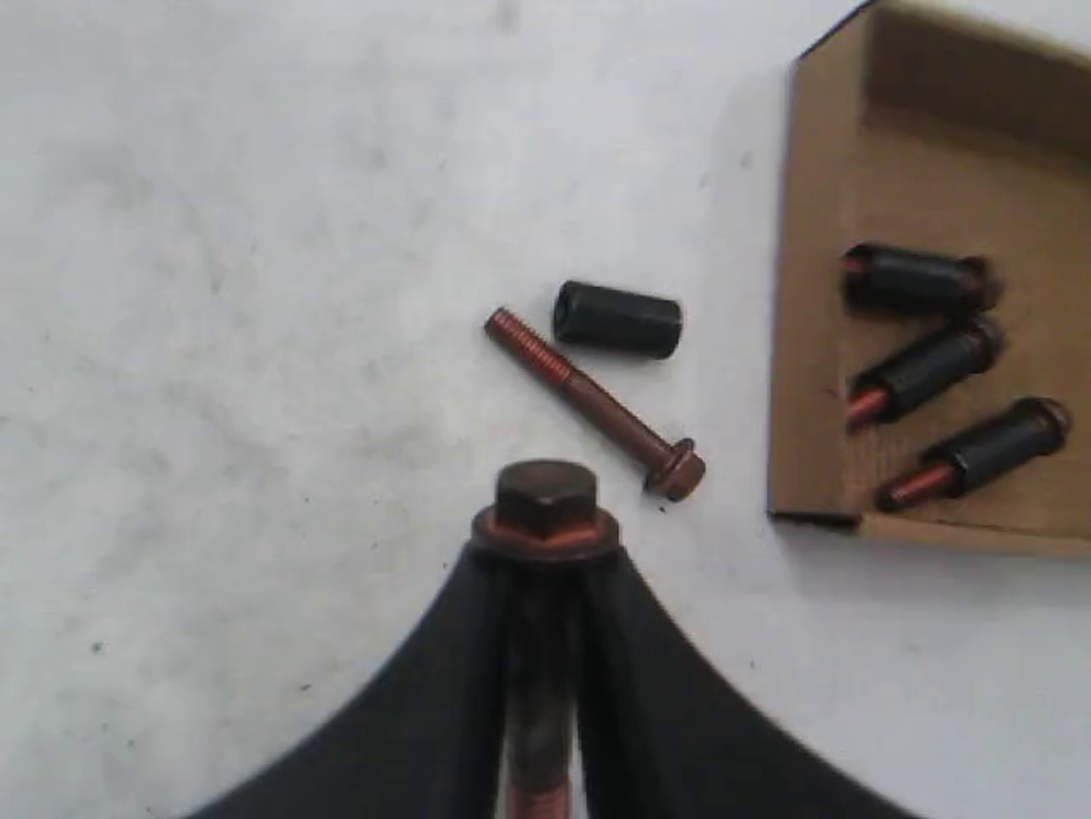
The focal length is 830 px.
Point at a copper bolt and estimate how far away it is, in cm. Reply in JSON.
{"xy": [548, 497], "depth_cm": 10.2}
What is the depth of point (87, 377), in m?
0.199
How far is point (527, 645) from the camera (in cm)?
10.4
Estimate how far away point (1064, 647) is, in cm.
28.4
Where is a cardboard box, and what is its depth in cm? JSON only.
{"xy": [815, 342], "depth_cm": 23.8}
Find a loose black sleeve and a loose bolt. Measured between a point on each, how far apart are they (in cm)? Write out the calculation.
Loose black sleeve: at (617, 318), depth ~ 22.9 cm
Loose bolt: at (588, 403), depth ~ 23.0 cm
Difference in the image plane ~ 2.5 cm
Depth difference = 23.0 - 22.9 = 0.1 cm
Total distance = sqrt(difference in the image plane**2 + depth difference**2) = sqrt(2.5**2 + 0.1**2) = 2.5 cm
